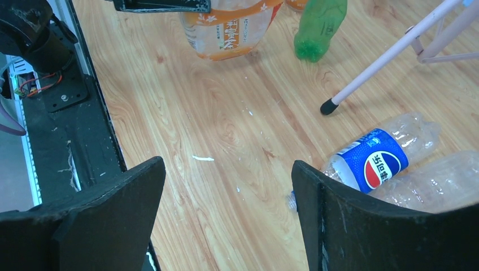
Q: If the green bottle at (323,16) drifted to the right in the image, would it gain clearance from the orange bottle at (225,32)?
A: yes
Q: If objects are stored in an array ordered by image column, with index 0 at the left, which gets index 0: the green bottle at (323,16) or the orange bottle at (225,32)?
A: the orange bottle
